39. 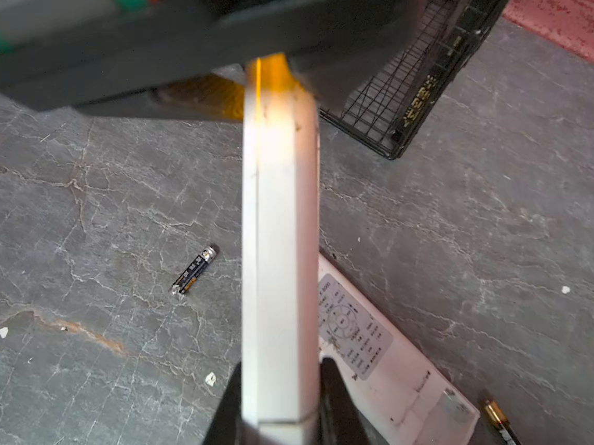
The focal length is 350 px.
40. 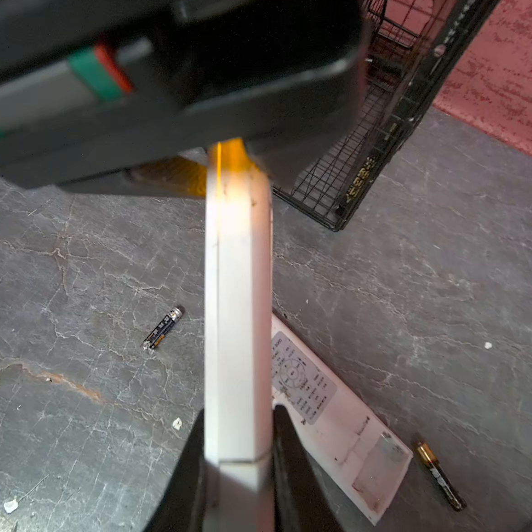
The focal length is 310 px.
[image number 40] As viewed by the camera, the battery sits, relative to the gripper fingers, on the left.
